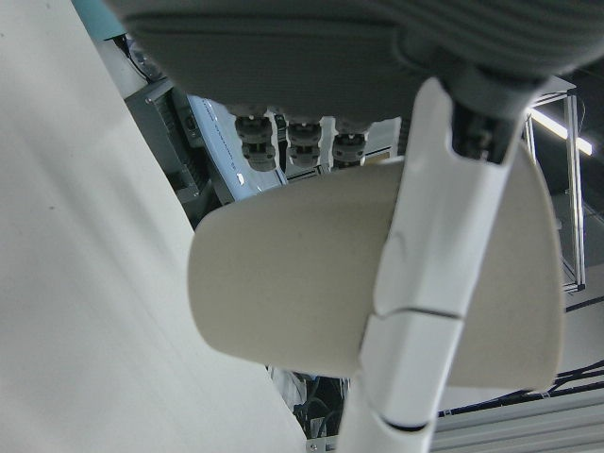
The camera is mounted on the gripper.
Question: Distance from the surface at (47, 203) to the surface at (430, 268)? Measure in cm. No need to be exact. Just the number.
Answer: 23

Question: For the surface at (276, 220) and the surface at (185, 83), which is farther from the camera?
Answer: surface at (276, 220)

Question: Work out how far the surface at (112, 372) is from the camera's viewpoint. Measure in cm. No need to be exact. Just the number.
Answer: 26

